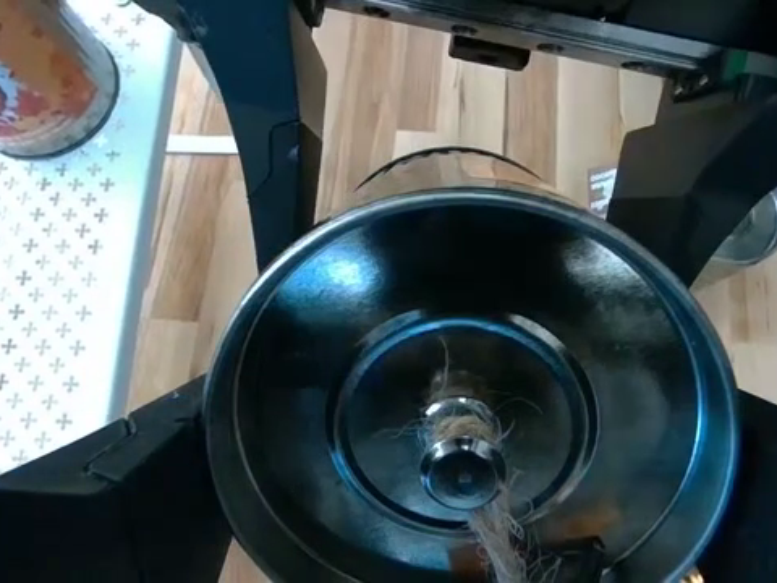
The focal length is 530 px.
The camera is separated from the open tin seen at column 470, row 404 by seven centimetres.
